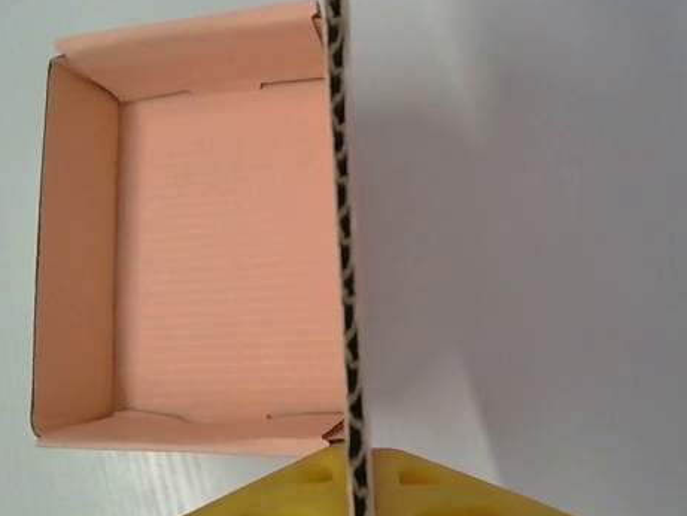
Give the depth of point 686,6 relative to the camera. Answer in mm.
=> Approximately 257 mm
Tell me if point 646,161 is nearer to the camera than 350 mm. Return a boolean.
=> True
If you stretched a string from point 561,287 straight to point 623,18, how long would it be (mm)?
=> Approximately 128 mm
